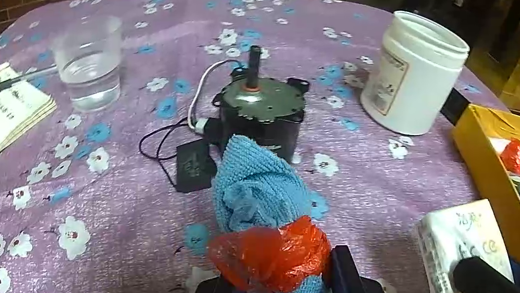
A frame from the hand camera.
Query: How broad is the red plastic bag seen at [277, 258]?
Result: 2.3 cm.
Query: From where the camera stands, is the white jar seen at [406, 90] or the red plastic bag seen at [277, 258] closer?
Result: The red plastic bag.
Query: At what distance from the camera does the blue cloth seen at [258, 188] appear?
Result: 10.7 cm.
